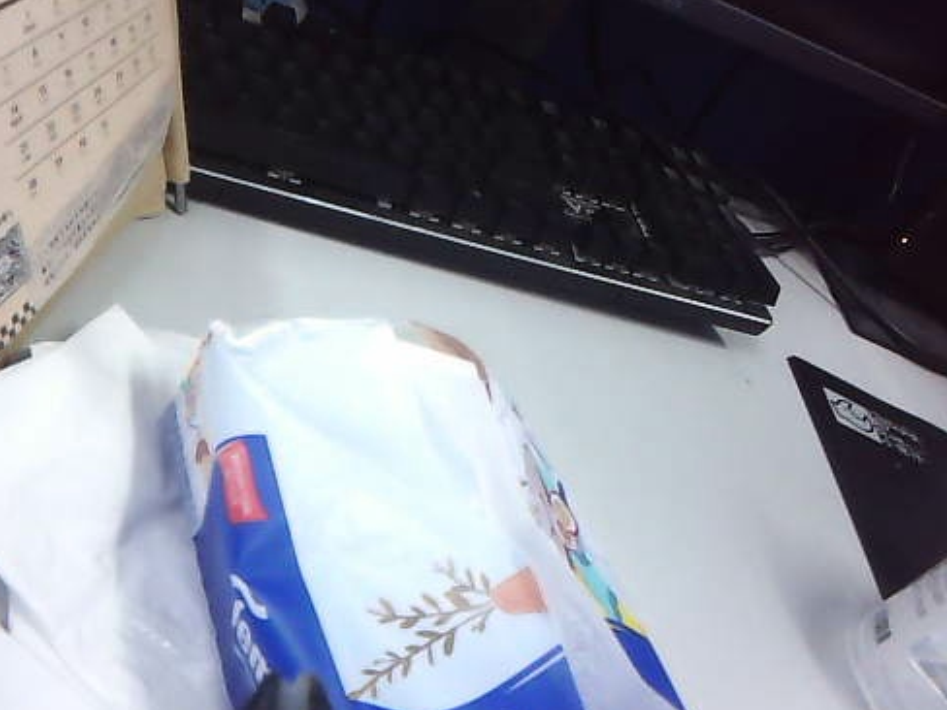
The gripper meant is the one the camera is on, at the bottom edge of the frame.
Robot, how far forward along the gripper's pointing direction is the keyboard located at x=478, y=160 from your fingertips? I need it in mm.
~377 mm.

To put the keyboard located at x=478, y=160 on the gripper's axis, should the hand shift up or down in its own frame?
Down.

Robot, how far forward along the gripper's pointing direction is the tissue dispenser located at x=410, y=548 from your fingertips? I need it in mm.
~99 mm.

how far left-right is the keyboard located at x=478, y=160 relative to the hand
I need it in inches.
2.3 in right.

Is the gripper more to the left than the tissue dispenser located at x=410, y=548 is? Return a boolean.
True

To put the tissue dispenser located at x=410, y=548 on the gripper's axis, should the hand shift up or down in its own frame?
Down.

